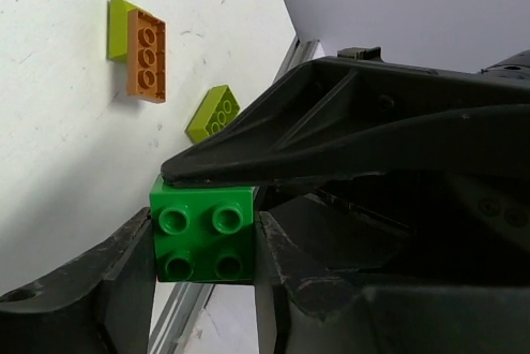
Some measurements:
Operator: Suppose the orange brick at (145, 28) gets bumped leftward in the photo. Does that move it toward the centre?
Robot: no
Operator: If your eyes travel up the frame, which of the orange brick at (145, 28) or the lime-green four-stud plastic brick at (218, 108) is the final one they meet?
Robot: the orange brick
